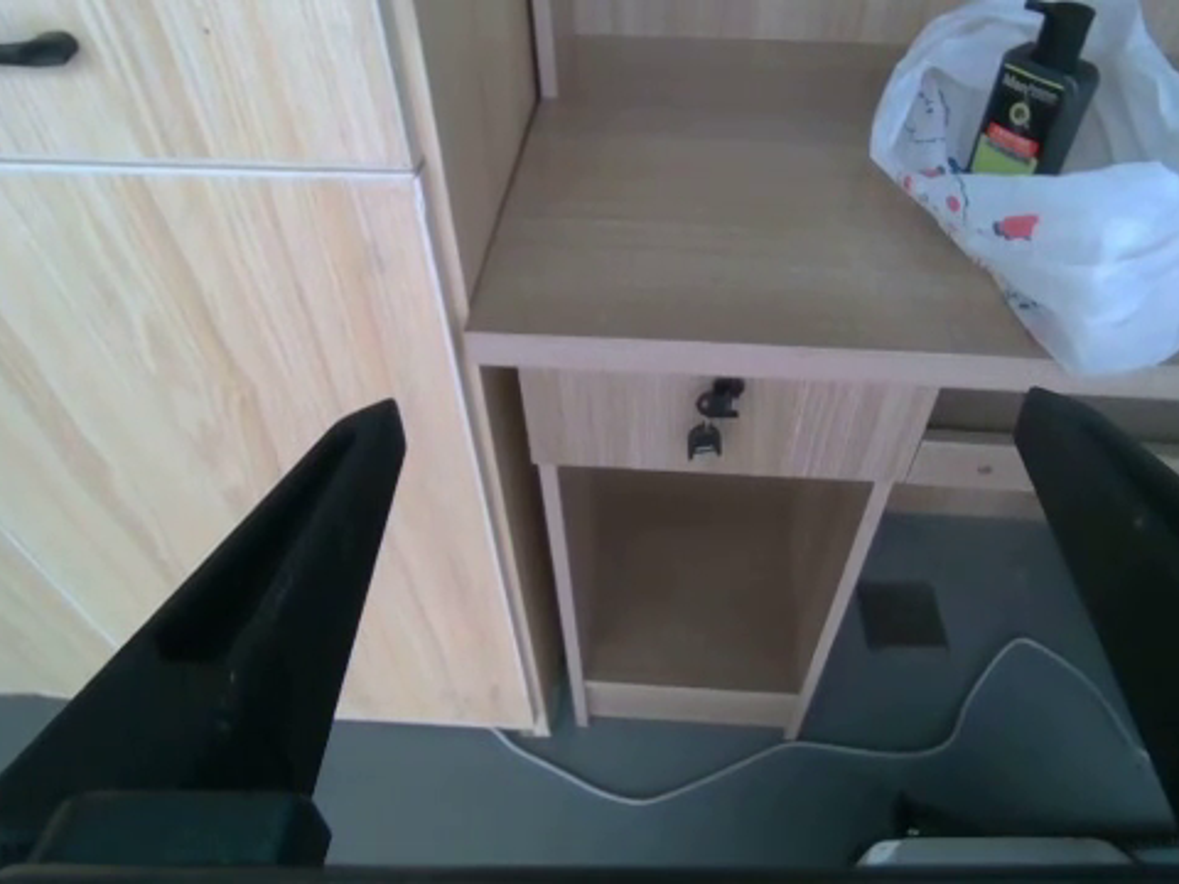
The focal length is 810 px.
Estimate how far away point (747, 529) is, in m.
1.09
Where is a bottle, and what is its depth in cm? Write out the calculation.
Position in the image: (1042, 89)
Edge pixels: (999, 78), (1087, 107)
Apparent size = √((1087 - 999)² + (107 - 78)²) = 93 px
Actual size ≈ 6.4 cm
Distance from the camera = focal length × actual size / apparent size = 810 × 6.4 / 93 = 55.7 cm
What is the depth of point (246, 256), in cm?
47.8
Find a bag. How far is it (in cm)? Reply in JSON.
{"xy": [1091, 236], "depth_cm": 45.4}
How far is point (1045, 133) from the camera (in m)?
0.57
